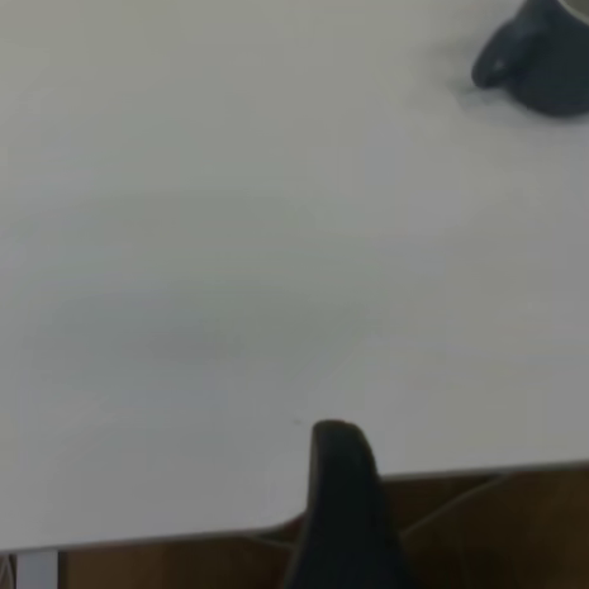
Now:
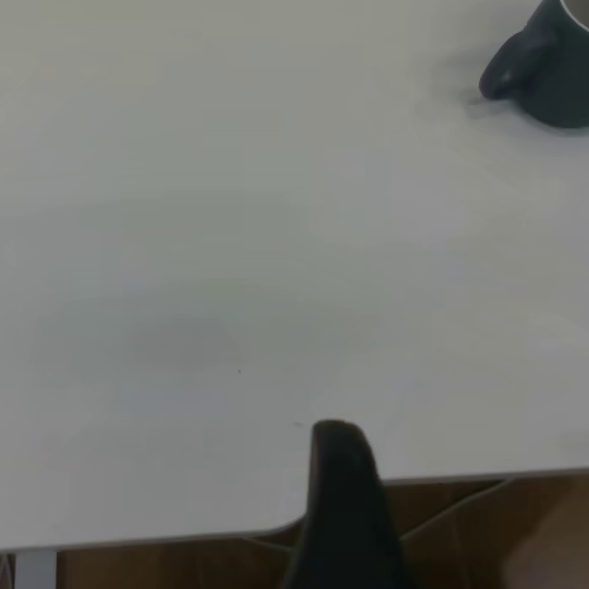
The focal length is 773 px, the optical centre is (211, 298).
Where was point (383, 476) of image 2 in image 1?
[381, 473]
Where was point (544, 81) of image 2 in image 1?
[536, 69]
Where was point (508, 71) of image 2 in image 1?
[500, 60]
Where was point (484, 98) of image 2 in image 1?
[476, 87]
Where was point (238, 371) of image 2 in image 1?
[235, 367]
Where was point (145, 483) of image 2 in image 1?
[143, 481]
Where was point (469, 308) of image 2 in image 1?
[465, 299]
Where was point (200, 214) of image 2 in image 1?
[194, 210]
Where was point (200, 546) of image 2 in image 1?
[202, 542]
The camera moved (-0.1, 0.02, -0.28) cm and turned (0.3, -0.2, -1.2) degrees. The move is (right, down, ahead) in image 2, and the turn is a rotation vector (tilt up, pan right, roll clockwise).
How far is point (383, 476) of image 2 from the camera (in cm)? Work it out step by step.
Match in image 1: (381, 473)
Lens distortion: small
Corrected for the turn = (381, 473) rotated by (-0.3, 0.2, 1.2) degrees = (380, 481)
Parallax in y = 481 - 476 = 5 px, too small to triangulate
Depth ≈ 45.7 cm
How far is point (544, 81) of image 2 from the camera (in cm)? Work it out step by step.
Match in image 1: (536, 69)
Lens distortion: small
Corrected for the turn = (536, 69) rotated by (-0.3, 0.2, 1.2) degrees = (543, 80)
Parallax in x = 543 - 544 = -1 px, too small to triangulate
Depth ≈ 53.6 cm
